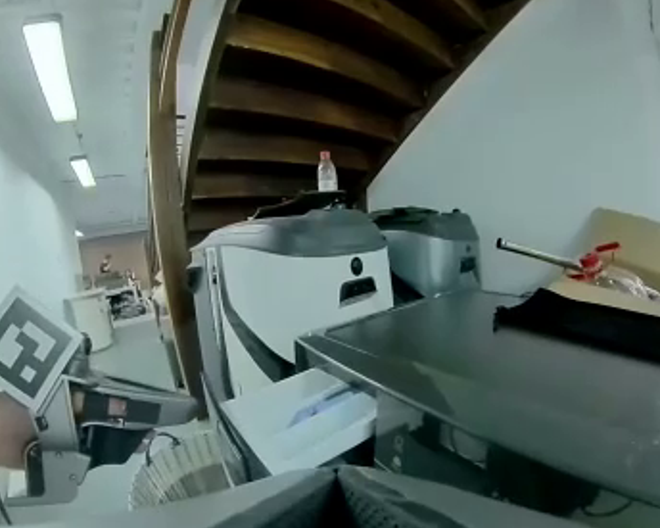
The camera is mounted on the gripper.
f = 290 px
(1) From the camera, how far is pixel 526,386? Round it.
Solution: 0.2 metres
(2) Answer this for the image: pixel 131,361 closer to the camera than pixel 474,244?
Solution: no
(3) Camera distance of pixel 148,112? Round it.
Solution: 1.4 metres
(4) Estimate the camera's range to pixel 492,110. Round it.
Solution: 1.4 metres
(5) need distance pixel 114,233 to pixel 526,386
Round it.
Solution: 7.3 metres
(6) Which is the far one, pixel 311,104 or pixel 114,233?
Solution: pixel 114,233
(7) What's the as-the-crow-flies distance from pixel 131,361 to pixel 474,244? Round it.
Solution: 3.7 metres
(8) What is the distance between pixel 148,112 and pixel 311,104, measured point to point? Round it.
Solution: 0.9 metres
